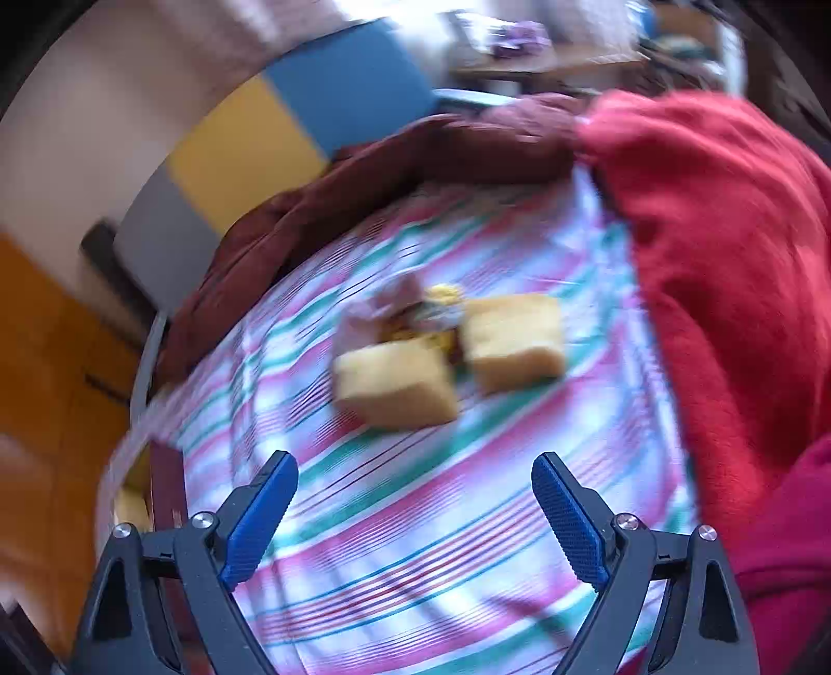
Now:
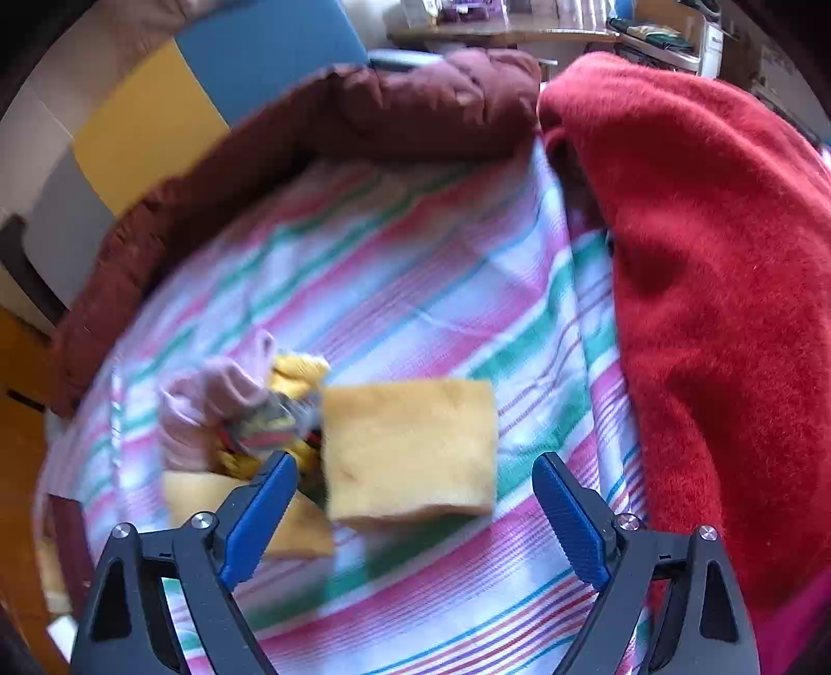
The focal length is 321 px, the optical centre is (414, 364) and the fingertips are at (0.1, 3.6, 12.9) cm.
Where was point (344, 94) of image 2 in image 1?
[444, 137]
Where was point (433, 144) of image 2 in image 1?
[510, 171]
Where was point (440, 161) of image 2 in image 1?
[514, 183]
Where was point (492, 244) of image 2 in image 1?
[555, 233]
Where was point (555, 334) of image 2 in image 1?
[597, 276]
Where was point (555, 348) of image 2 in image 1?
[597, 283]
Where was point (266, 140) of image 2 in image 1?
[389, 164]
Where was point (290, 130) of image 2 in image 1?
[405, 160]
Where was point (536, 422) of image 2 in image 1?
[588, 325]
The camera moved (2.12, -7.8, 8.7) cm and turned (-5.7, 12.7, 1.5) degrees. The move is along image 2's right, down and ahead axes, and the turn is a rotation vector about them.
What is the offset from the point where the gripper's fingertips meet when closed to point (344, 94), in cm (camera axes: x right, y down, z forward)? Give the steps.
Match in image 1: (444, 137)
Lens distortion: too large to triangulate
Depth by eye: about 16.3 cm
Right of the camera: about -5.0 cm
Down from the camera: about -19.2 cm
From the fingertips = (right, down, depth) - fingertips = (-5.0, -19.2, 16.3) - (0.1, 3.6, 12.9) = (-5.1, -22.8, 3.4) cm
Between the fingers? no
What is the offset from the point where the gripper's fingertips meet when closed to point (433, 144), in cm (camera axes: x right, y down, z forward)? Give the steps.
Match in image 1: (510, 171)
Lens distortion: too large to triangulate
Depth by eye: about 18.5 cm
Right of the camera: about 1.4 cm
Down from the camera: about -15.4 cm
From the fingertips = (right, down, depth) - fingertips = (1.4, -15.4, 18.5) - (0.1, 3.6, 12.9) = (1.3, -19.0, 5.6) cm
Between the fingers? no
